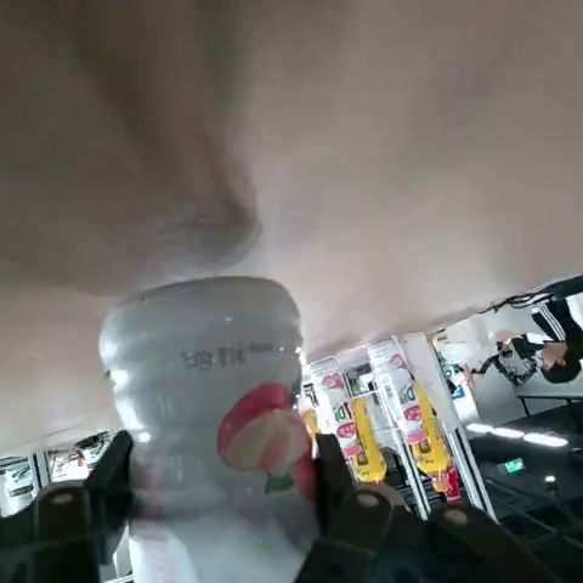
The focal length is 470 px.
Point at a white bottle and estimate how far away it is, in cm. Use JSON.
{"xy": [199, 355], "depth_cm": 11.2}
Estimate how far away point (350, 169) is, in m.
0.121
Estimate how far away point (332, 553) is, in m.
0.080
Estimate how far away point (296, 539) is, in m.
0.110
